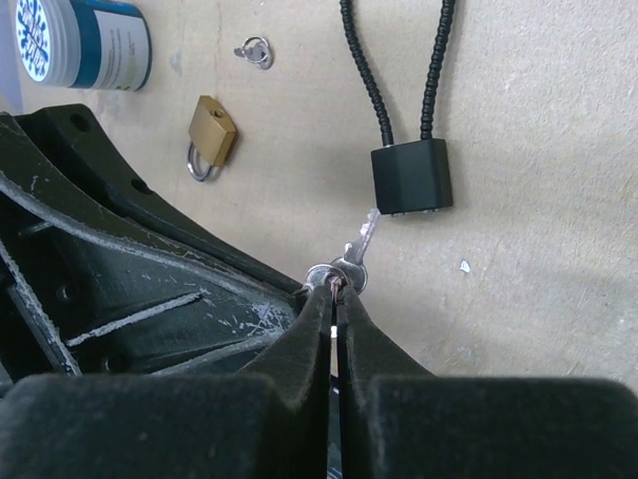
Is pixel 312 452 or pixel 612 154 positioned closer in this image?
pixel 312 452

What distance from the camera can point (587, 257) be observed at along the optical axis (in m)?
0.175

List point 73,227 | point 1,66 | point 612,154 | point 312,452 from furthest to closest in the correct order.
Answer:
point 1,66 → point 612,154 → point 73,227 → point 312,452

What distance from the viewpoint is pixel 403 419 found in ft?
0.106

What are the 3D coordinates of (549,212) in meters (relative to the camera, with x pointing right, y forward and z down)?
(0.094, 0.182, -0.011)

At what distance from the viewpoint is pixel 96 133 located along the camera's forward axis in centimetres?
17.8

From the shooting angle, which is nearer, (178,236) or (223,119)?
(178,236)

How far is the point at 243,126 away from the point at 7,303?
180mm

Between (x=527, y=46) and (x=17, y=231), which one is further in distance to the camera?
(x=527, y=46)

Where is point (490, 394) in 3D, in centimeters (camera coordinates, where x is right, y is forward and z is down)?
(1.3, 3.3, 1.1)

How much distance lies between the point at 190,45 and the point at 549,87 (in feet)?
0.796

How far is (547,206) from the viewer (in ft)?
0.598

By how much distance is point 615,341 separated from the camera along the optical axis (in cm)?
17.4

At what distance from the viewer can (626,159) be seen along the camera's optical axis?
0.526ft

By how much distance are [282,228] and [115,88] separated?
18.5 centimetres

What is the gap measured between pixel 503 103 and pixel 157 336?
162 mm

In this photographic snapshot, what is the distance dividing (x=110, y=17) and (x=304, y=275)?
0.230 meters

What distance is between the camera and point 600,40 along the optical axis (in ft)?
0.523

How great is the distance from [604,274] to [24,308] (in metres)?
0.210

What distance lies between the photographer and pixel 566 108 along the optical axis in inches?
6.72

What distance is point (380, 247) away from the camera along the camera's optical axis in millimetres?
243

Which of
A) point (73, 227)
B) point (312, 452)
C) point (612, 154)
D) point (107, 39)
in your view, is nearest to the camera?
point (312, 452)

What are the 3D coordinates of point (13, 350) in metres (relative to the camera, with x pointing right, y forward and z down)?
(-0.102, 0.155, 0.037)
